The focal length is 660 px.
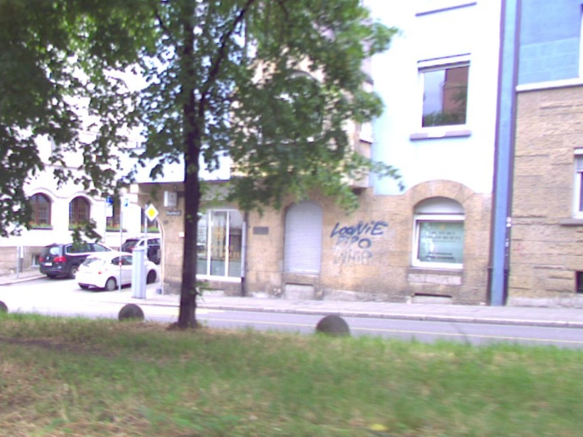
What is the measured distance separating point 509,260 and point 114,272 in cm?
1486

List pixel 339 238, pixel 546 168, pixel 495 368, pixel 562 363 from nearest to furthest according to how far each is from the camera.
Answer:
pixel 495 368 → pixel 562 363 → pixel 546 168 → pixel 339 238

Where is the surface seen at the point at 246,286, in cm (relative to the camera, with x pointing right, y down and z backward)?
(-148, 212, -2127)

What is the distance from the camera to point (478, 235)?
1802 cm

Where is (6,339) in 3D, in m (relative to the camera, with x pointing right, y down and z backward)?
(-4.11, 1.70, -8.93)

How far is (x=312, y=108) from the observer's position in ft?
27.9

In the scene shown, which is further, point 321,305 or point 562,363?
point 321,305

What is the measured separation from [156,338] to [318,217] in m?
12.3

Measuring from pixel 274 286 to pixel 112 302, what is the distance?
5363 mm

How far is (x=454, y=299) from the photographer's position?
60.0 ft

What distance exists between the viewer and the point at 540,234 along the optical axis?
17340 millimetres

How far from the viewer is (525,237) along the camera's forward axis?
17498 mm

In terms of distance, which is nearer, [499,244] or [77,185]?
[77,185]

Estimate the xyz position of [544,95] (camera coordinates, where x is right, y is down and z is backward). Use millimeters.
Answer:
(5834, -2804, -17483)

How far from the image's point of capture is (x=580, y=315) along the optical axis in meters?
15.7

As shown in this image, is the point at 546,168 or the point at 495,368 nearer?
the point at 495,368

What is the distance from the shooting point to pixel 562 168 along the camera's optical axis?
56.5 ft

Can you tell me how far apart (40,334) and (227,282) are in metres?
13.0

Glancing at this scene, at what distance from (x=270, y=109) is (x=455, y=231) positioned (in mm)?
12487

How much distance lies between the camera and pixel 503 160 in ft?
58.4

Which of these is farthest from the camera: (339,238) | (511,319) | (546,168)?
(339,238)

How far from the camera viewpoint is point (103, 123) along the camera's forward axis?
997cm

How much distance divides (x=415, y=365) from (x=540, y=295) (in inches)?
460
